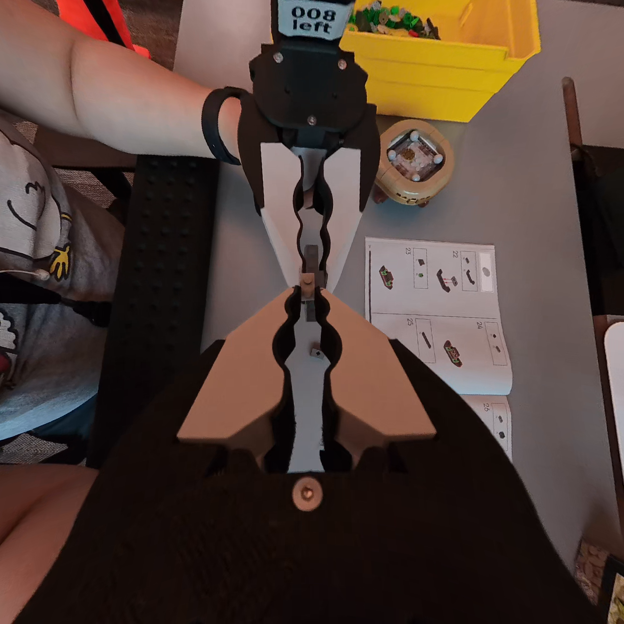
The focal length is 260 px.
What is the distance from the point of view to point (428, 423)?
0.219 feet

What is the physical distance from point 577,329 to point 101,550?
1.587ft

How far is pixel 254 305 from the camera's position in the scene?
319mm

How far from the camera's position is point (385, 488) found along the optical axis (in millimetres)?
51

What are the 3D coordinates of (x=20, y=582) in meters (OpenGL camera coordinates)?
(-0.202, -0.187, -0.181)

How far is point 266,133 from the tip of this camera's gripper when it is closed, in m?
0.103

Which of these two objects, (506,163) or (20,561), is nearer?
(20,561)

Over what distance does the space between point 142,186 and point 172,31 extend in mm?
1510

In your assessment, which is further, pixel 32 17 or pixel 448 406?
pixel 32 17

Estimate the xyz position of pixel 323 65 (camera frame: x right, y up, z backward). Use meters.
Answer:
(0.007, 0.156, -0.166)

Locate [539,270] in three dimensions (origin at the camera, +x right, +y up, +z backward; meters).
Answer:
(0.305, 0.056, -0.352)

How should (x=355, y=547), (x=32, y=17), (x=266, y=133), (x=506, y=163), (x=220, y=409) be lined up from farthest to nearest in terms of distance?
1. (x=506, y=163)
2. (x=32, y=17)
3. (x=266, y=133)
4. (x=220, y=409)
5. (x=355, y=547)

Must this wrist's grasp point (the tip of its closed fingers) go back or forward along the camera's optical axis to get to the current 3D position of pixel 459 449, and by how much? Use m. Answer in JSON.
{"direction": "back", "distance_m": 0.092}

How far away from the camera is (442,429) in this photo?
0.066 m

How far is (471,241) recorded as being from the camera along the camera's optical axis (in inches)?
13.86

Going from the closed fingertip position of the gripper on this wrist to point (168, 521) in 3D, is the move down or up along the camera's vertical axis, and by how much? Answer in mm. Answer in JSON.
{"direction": "down", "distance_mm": 50}

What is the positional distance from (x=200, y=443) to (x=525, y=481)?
404 mm

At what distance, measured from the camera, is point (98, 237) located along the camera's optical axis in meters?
0.331

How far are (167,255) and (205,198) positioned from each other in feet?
0.273

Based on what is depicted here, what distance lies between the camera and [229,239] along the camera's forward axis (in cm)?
33.1

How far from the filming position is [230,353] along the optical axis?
0.293 feet

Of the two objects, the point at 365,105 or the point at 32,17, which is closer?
the point at 365,105

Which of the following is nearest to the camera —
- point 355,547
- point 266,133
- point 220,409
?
point 355,547

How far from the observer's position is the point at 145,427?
0.066 m

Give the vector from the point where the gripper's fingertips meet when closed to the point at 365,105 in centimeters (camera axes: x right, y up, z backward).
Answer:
(3.6, 12.0, -1.6)

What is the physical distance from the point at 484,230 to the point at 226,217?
1.130 feet

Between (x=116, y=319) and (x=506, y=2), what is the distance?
1.958 ft
